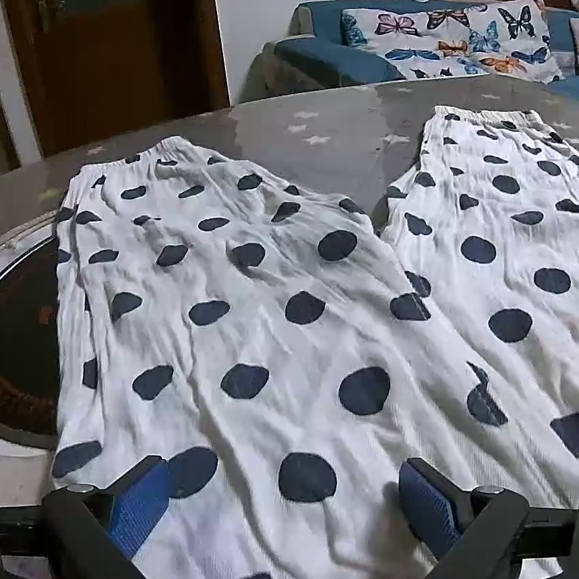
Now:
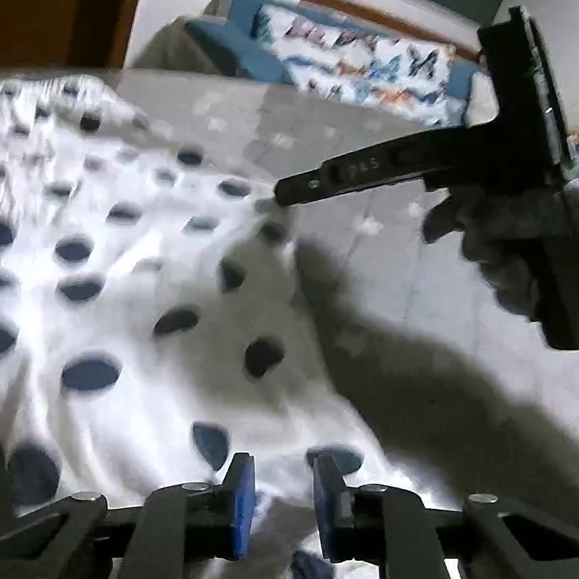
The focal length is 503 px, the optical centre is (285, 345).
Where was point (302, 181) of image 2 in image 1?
moved
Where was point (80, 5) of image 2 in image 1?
[165, 61]
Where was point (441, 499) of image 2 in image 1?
out of view
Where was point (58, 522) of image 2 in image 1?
on the gripper
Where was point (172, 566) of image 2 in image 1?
on the gripper
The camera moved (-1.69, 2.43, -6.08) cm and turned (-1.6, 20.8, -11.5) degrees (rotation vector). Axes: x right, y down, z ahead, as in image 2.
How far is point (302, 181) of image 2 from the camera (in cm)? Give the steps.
Match in image 1: it moved, so can't triangulate
Estimated depth ≈ 28.3 cm
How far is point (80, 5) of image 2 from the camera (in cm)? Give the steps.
Match in image 1: (165, 61)
Lens distortion: too large to triangulate
Estimated depth ≈ 178.0 cm
